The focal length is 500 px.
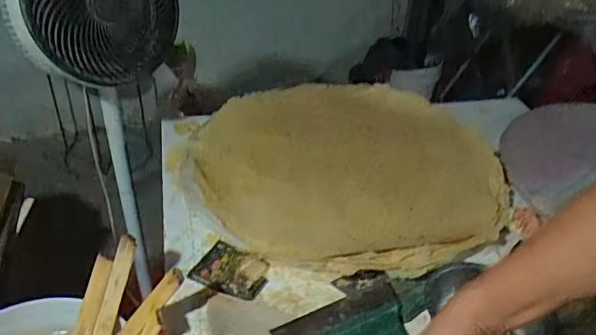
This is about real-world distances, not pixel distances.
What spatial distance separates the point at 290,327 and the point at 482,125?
2.678 feet

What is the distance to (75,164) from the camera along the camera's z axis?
208.0cm

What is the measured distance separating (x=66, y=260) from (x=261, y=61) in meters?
1.51

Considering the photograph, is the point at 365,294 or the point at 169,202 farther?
the point at 169,202

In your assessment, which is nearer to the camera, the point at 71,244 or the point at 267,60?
the point at 71,244

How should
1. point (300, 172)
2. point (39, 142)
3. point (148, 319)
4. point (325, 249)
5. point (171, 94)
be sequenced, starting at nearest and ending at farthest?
point (148, 319) < point (325, 249) < point (300, 172) < point (171, 94) < point (39, 142)

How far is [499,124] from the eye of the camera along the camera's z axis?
4.222ft

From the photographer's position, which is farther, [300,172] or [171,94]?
[171,94]

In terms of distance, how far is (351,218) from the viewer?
0.88m

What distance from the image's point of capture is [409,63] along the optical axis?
2412 millimetres

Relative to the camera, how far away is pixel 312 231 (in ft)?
2.83

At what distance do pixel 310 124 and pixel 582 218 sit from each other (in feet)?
2.45

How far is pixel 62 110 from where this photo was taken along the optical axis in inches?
87.83

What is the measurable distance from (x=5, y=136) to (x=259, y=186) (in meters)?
1.94

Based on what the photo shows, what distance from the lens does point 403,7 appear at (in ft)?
8.56

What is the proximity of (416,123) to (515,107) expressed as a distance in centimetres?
32.0

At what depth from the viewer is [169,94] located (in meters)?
2.23

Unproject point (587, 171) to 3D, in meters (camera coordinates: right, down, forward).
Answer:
(0.606, 0.009, 1.043)

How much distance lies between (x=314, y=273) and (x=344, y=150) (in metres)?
0.35

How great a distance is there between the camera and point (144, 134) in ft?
8.16

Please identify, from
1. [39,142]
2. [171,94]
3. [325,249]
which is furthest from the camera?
[39,142]

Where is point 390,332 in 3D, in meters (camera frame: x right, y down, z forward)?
(0.129, 0.231, 0.698)

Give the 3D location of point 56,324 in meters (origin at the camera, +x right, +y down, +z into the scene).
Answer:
(-0.365, 0.237, 0.751)
